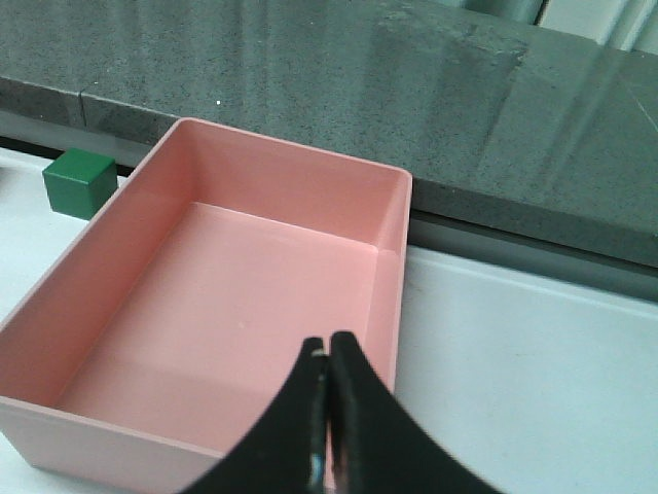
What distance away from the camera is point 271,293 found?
1.581 feet

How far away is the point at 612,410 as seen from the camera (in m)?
0.46

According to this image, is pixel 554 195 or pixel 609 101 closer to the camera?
pixel 554 195

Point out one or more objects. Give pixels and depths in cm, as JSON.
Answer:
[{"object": "pink bin", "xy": [396, 257], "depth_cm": 43.2}]

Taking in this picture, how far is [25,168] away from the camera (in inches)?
22.38

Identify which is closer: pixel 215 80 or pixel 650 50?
pixel 215 80

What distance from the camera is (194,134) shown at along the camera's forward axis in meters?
0.51

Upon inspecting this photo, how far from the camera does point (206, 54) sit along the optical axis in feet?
2.10

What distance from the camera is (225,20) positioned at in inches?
28.80

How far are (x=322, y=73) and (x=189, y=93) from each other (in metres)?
0.18

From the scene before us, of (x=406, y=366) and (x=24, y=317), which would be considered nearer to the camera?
(x=24, y=317)

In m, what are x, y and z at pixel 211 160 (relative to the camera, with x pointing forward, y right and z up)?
(0.524, -0.118, 0.078)

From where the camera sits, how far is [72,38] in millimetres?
604

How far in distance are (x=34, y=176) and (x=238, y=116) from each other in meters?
0.24

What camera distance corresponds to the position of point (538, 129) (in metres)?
0.64

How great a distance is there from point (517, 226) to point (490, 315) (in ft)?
0.32

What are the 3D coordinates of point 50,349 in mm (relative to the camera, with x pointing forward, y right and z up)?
(355, -191, -79)

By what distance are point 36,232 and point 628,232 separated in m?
0.59
